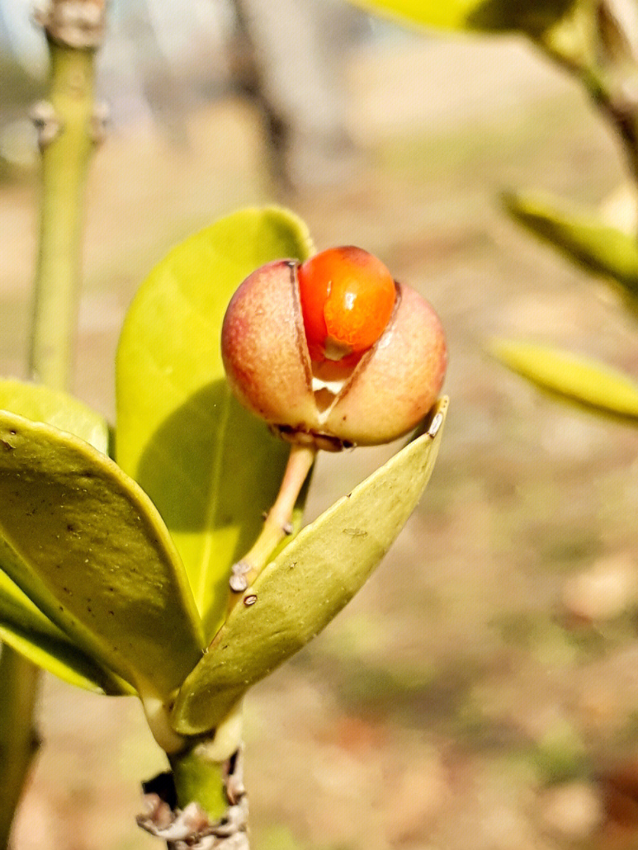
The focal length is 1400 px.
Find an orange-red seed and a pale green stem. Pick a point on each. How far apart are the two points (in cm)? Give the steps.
Orange-red seed: pixel (344, 300), depth ≈ 5.9 cm
Pale green stem: pixel (63, 216), depth ≈ 7.3 cm
Offset across the image ≈ 1.5 cm
Depth offset = 7.3 - 5.9 = 1.4 cm
Distance = √(offset across the image² + depth offset²) = √(1.5² + 1.4²) = 2.1 cm
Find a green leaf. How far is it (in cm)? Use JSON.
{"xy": [198, 401], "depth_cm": 6.9}
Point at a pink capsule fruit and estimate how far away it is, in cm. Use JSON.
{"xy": [334, 349], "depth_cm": 6.0}
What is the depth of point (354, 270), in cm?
5.9
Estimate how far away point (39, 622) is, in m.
0.06
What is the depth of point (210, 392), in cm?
6.9
